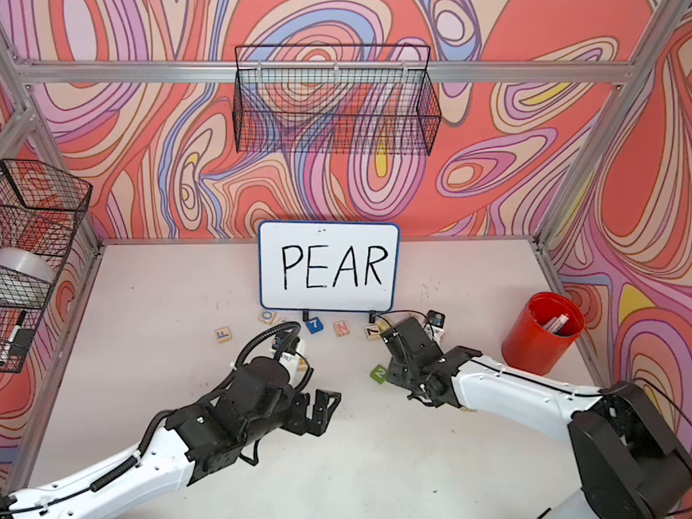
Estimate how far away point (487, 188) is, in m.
1.159
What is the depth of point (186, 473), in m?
0.531
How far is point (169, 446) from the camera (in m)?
0.543
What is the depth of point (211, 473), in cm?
57.2
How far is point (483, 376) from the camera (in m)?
0.605
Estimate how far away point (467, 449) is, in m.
0.881
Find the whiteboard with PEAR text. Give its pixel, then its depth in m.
(319, 266), 1.026 m
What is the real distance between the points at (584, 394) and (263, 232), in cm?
65.9
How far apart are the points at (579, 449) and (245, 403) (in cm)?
36.5
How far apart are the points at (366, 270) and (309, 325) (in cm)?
17.6
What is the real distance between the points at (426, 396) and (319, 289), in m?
0.413
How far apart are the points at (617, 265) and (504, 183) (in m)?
0.310
